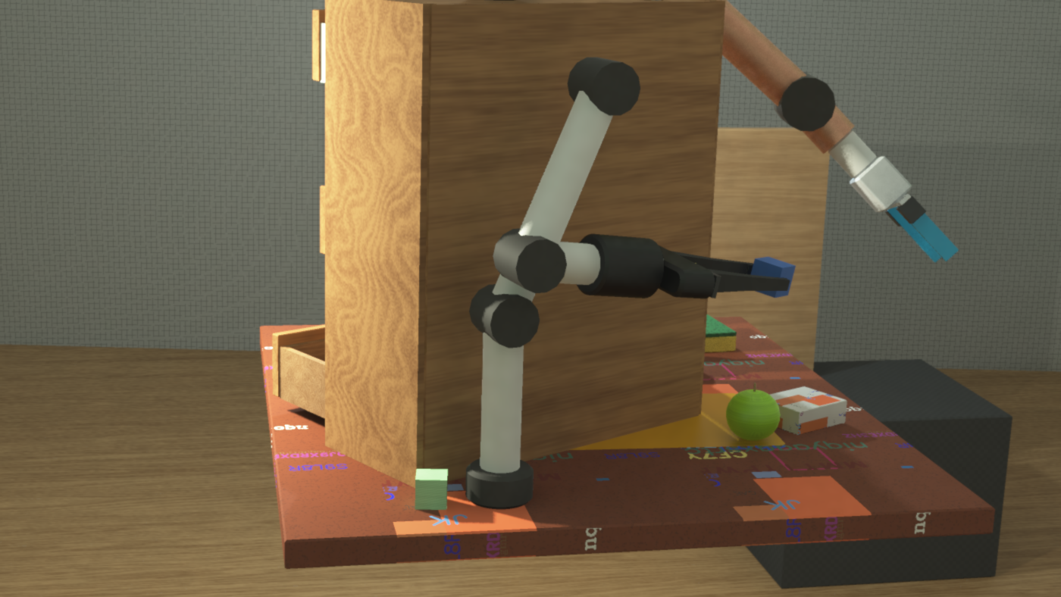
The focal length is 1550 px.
Question: Estimate the camera's range to the box at (809, 410).
Answer: About 1.83 m.

Question: I'm trying to figure out if the surface at (1003, 386) or the block at (431, 489) is closer to the camera. Which?
Answer: The block at (431, 489), by the look of it.

Question: Judging from the image, how far is the surface at (1003, 386) from the box at (809, 410)?
Answer: Close to 3.71 m.

Question: Please verify whether the lens is less than 12 m from the surface at (122, 59). (yes/no)
Answer: Yes.

Question: In terms of distance from the camera, by what margin does the surface at (758, 349) exceed the surface at (602, 462)?
Answer: Something like 0.49 m.

Question: How far off is the surface at (571, 393) from whoever took this picture?
Answer: Roughly 1.74 m.

